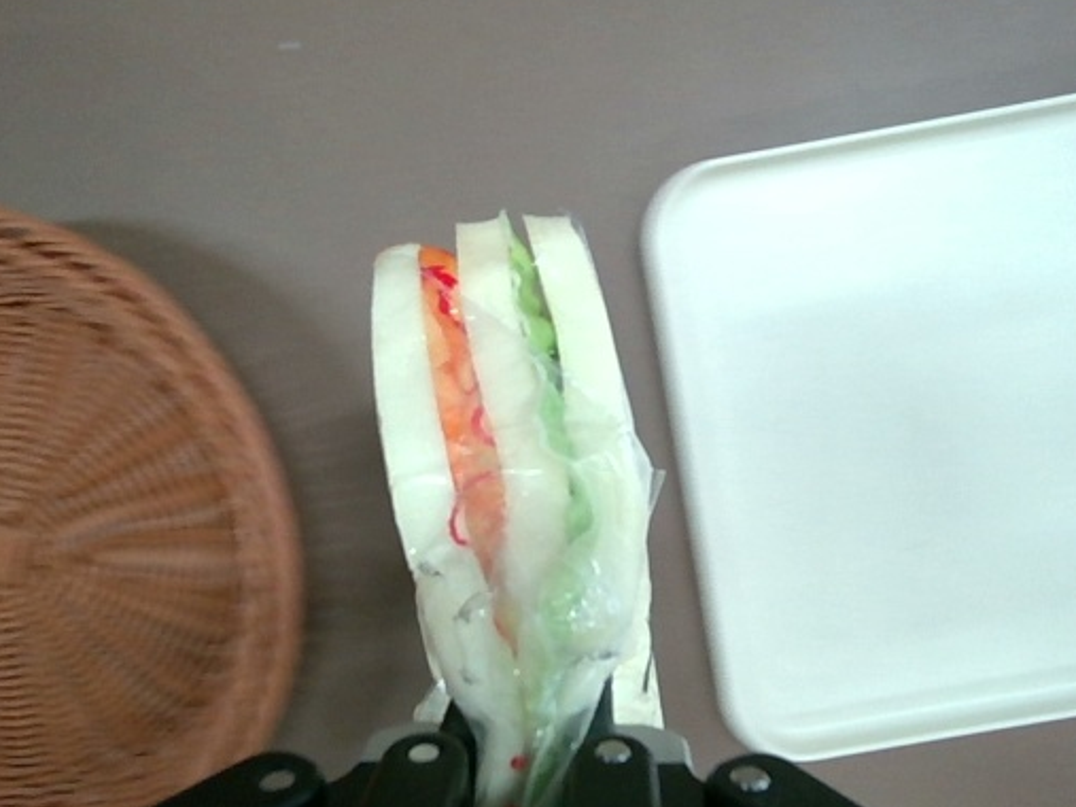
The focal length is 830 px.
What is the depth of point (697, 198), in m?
0.351
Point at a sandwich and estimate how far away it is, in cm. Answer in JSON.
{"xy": [510, 474], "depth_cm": 14.7}
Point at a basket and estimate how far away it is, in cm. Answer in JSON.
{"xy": [79, 542], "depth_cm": 35.8}
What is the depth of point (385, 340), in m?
0.166
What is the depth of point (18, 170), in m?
0.359
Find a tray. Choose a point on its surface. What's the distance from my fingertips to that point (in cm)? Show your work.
Where the fingertips would meet: at (543, 689), depth ≈ 16.3 cm
Tray: at (992, 404), depth ≈ 35.7 cm
Ahead = object depth − fingertip depth = 35.7 − 16.3 = 19.4 cm
Right of the fingertips ≈ 18.1 cm
Down from the fingertips ≈ -6.1 cm
Total distance = √(ahead² + right² + down²) = √(19.4² + 18.1² + (-6.1)²) = 27.2 cm
